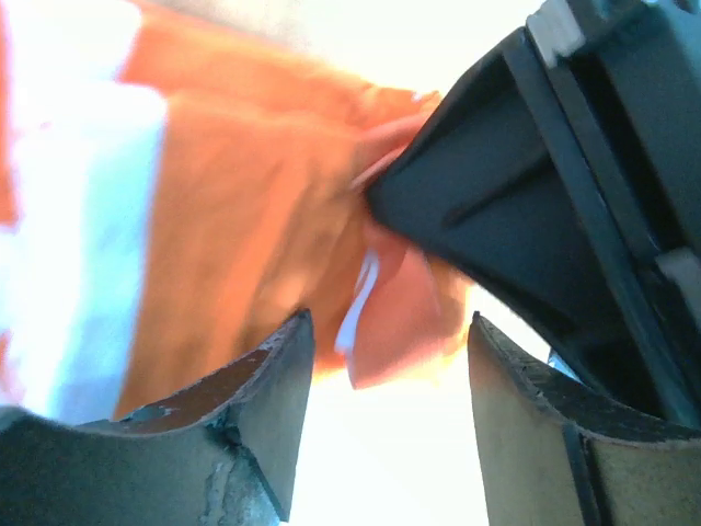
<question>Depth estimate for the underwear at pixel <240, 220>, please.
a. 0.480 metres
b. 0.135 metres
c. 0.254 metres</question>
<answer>b.</answer>
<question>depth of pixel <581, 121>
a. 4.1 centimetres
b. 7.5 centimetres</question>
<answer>b.</answer>
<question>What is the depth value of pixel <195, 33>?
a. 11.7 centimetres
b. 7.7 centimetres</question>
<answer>a.</answer>
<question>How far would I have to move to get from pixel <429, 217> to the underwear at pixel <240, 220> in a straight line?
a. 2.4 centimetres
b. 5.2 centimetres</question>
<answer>b.</answer>
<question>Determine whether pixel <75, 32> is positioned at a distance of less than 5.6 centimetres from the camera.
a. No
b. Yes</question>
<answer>a.</answer>
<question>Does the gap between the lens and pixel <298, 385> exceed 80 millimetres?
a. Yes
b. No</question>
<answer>a.</answer>
